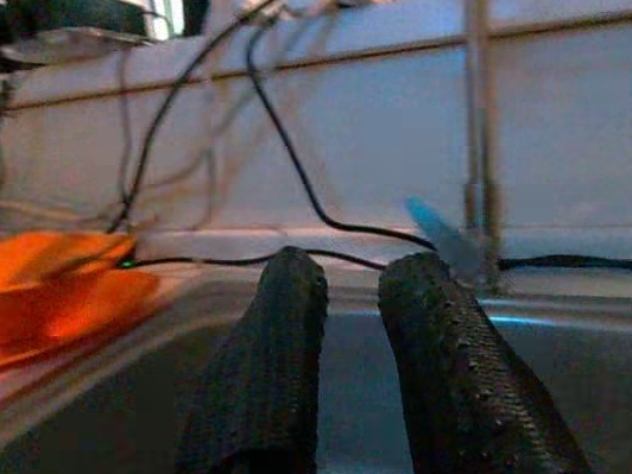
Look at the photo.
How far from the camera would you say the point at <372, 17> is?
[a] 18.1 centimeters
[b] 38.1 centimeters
[b]
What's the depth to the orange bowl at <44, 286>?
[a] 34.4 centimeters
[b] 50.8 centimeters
[a]
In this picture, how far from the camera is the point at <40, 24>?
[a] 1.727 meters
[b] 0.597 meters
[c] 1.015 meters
[b]
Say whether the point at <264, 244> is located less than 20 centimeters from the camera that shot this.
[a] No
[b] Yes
[a]
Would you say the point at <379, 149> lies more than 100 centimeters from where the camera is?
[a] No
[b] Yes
[a]
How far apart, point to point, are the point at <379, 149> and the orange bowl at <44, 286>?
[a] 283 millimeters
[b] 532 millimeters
[a]
